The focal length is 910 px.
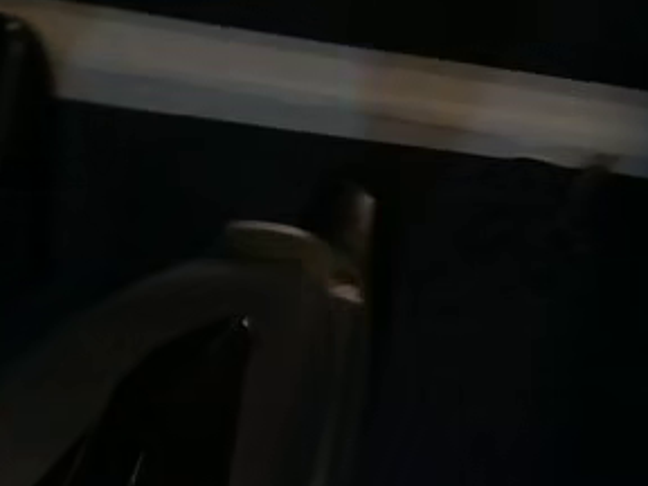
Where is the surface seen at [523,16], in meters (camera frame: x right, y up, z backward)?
(0.133, 0.152, -0.595)

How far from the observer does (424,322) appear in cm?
63.0

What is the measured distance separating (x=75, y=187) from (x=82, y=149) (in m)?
0.026

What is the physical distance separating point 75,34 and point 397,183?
0.233 meters

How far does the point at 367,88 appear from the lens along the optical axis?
24.01 inches

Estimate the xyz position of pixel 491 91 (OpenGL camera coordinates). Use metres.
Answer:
(0.110, 0.100, -0.589)

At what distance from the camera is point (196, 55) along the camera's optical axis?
2.023 ft

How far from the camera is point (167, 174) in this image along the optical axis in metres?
0.628

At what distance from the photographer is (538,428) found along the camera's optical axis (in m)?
0.641

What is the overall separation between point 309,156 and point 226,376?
51.5 centimetres

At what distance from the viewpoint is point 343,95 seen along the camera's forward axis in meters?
0.613

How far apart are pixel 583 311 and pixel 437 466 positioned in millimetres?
154

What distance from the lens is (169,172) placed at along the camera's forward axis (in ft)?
2.058

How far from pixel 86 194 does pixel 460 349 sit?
274 millimetres

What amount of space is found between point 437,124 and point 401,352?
0.524 feet

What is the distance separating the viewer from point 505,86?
1.928 ft

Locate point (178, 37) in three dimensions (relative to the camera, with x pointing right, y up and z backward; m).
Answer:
(-0.094, 0.136, -0.614)

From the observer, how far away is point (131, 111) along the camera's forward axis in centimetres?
63.2
